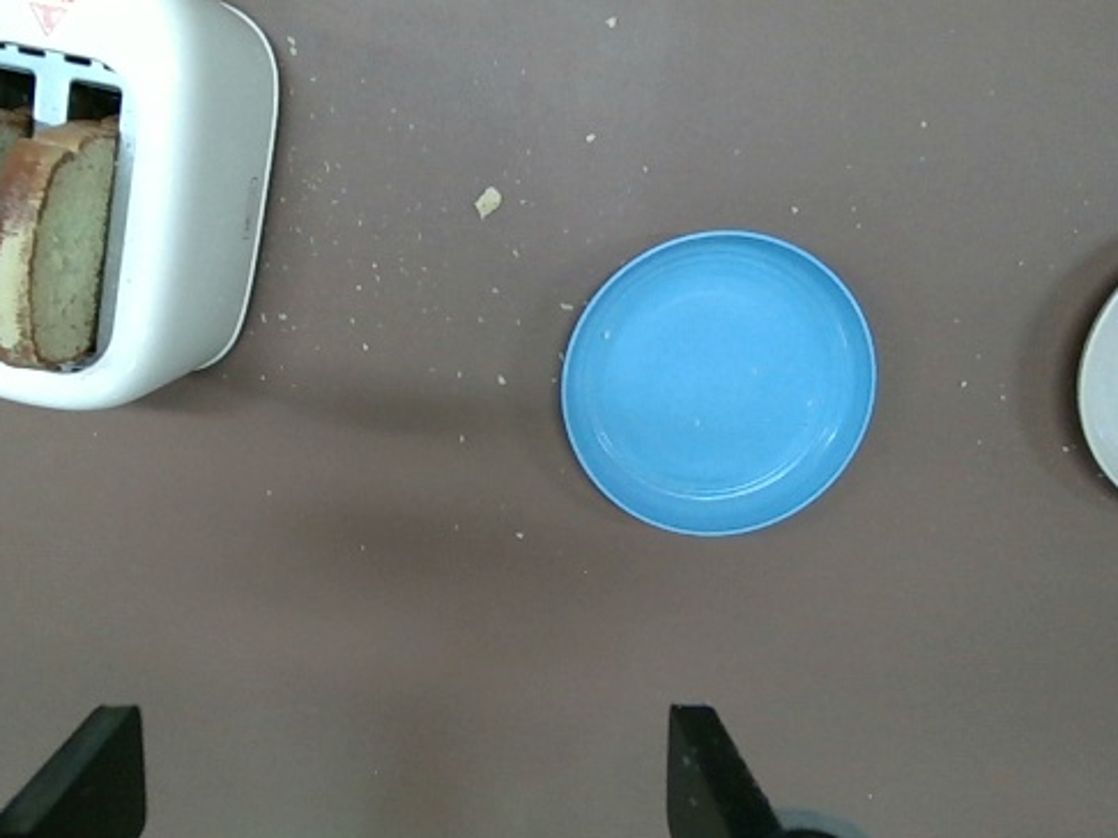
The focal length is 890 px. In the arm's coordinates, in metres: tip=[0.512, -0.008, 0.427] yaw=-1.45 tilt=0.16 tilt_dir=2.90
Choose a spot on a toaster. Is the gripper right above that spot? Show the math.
Toaster: at (196, 171)
Where the gripper would land: (488, 322)
Offset right in the picture ~ -0.138 m
Offset up in the picture ~ 0.100 m
Picture right, in the arm's axes = (cos(yaw), sin(yaw)) = (cos(-1.45), sin(-1.45)) = (0.121, -0.993)
Picture up, in the arm's axes = (-sin(yaw), cos(yaw)) = (0.993, 0.121)
Move = offset right * picture right + offset up * picture up = -0.138 * (0.121, -0.993) + 0.100 * (0.993, 0.121) = (0.083, 0.149) m
Goal = tip + move = (0.512, -0.008) + (0.083, 0.149) = (0.595, 0.141) m
Length of the move = sqrt(0.083**2 + 0.149**2) = 0.171 m
Lined up (within 0.02 m)? 0.171 >= 0.02, so no
